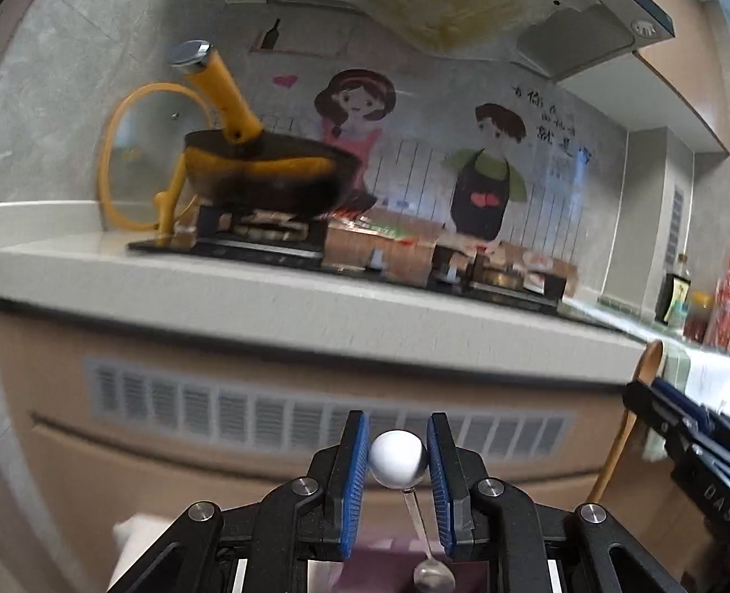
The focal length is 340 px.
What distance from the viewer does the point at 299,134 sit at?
2.572 ft

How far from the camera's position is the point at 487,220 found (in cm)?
88.6

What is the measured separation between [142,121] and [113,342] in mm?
473

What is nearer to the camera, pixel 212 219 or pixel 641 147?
pixel 212 219

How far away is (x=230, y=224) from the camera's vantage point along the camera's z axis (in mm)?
492

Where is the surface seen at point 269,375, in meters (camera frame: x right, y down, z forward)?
(-0.090, 0.072, 0.306)

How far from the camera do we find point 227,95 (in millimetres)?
279

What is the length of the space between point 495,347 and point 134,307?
330mm

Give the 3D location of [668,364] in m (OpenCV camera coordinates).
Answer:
(0.438, 0.086, 0.343)

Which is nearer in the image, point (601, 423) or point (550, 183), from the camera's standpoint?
point (601, 423)

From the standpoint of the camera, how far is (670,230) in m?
0.755

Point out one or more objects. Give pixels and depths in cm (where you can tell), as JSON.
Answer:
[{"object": "yellow handle", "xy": [260, 172], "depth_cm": 41.9}, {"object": "wooden spoon", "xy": [625, 428]}]

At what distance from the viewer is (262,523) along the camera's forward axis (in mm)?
61

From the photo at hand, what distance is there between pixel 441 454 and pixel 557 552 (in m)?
0.045

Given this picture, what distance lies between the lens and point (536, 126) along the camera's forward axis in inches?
33.03

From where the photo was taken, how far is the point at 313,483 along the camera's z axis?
0.077 metres

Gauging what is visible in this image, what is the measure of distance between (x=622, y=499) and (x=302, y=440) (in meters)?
0.633

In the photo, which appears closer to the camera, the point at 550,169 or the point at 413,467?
the point at 413,467
